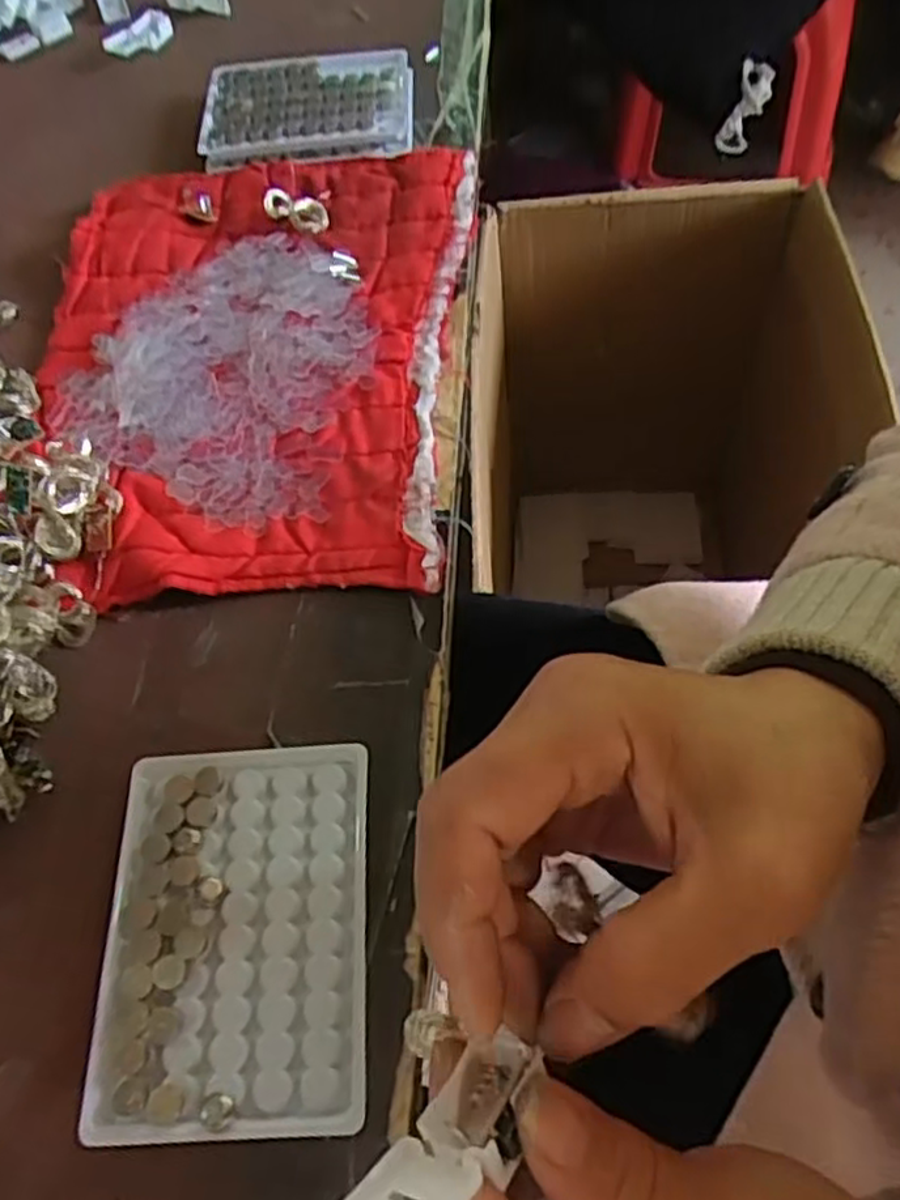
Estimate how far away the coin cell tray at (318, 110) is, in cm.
54.3
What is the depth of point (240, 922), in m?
0.30
